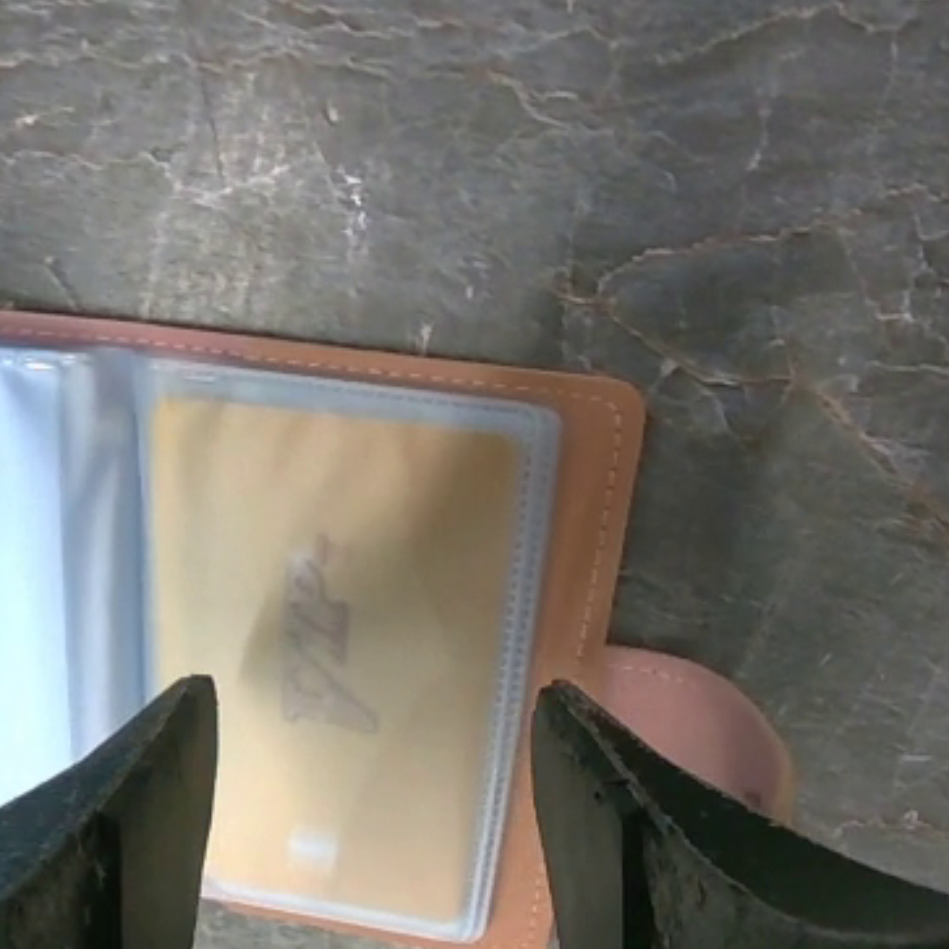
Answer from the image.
the gold card camera range - 15.6 cm
the gold card width (real) - 5.7 cm
